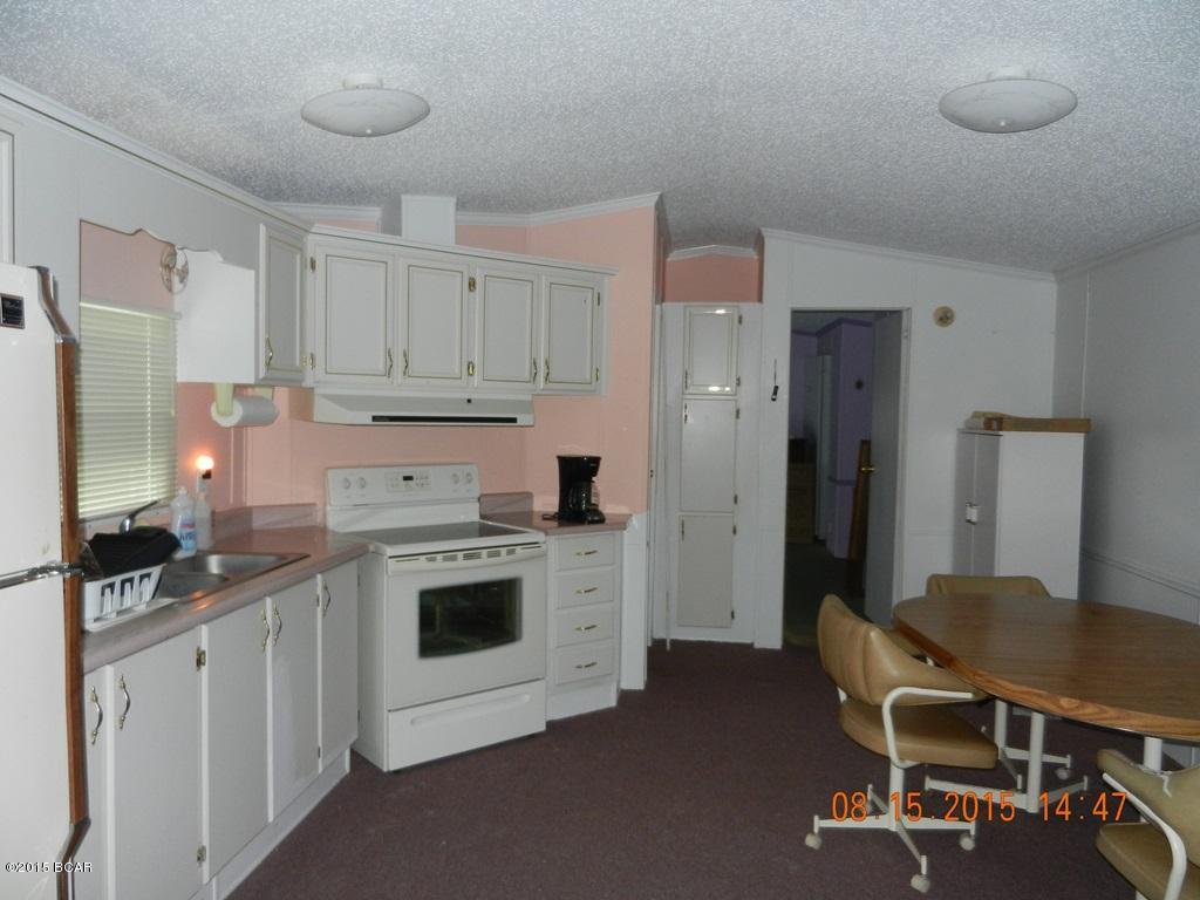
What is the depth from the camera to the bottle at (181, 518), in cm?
316.3
